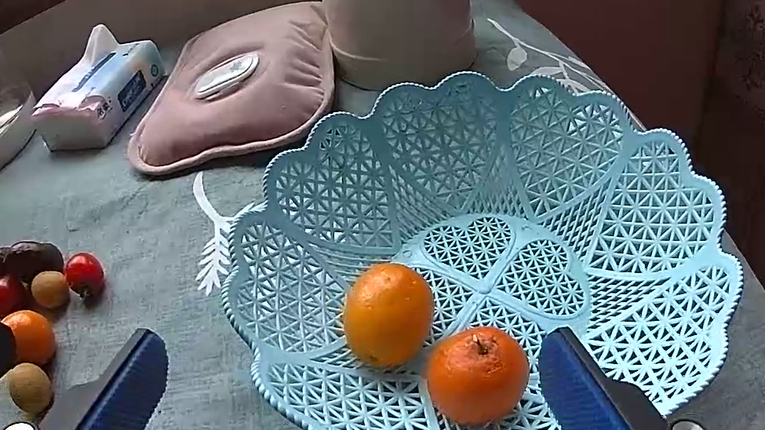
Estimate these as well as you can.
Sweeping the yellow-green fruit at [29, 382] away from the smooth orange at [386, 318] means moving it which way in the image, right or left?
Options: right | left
left
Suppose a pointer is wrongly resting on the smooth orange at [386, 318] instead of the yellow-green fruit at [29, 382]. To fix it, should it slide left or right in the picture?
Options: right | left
left
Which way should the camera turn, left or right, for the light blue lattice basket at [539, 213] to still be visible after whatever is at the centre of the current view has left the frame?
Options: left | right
right
